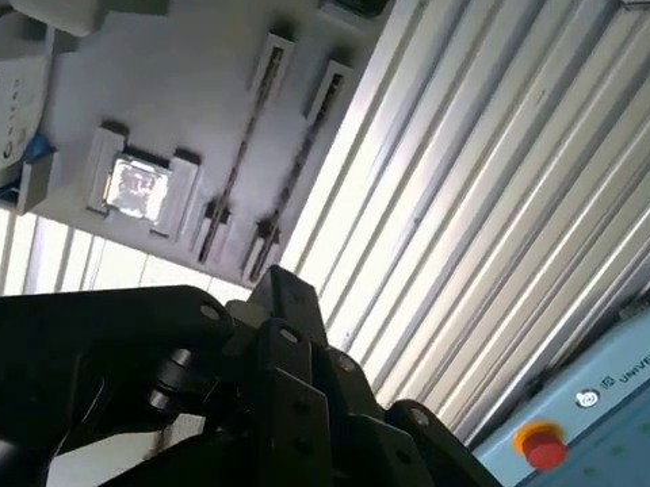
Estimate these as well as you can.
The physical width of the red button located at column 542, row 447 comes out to 0.029 m.
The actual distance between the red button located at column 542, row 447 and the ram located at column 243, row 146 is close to 0.304 m.
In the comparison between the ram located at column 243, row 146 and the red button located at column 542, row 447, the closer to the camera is the ram.
